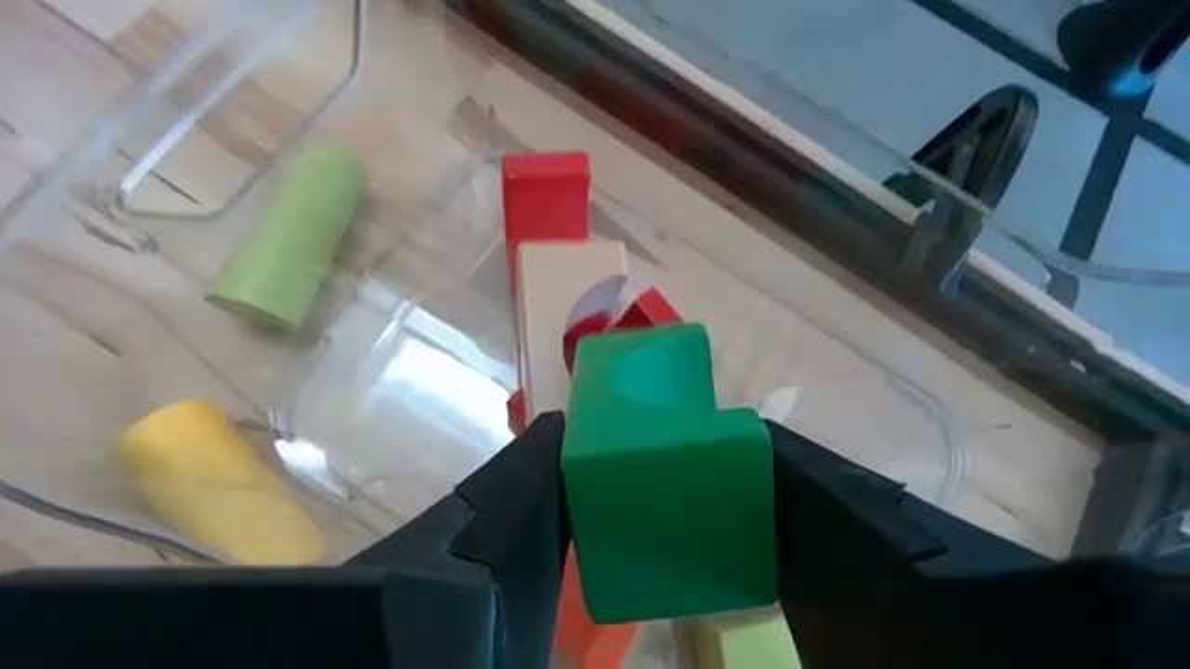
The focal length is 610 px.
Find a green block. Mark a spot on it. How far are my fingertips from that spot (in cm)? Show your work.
Where the fingertips would meet: pixel (663, 441), depth ≈ 10.9 cm
Green block: pixel (662, 463), depth ≈ 9.0 cm
Forward = object depth − fingertip depth = 9.0 − 10.9 = -1.9 cm
Right of the fingertips ≈ -0.2 cm
Down from the fingertips ≈ 0.0 cm
Total distance = √(forward² + right² + down²) = √((-1.9)² + (-0.2)² + 0.0²) = 1.9 cm
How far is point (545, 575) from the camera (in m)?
0.088
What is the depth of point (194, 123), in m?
0.225
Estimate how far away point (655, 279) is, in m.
0.234
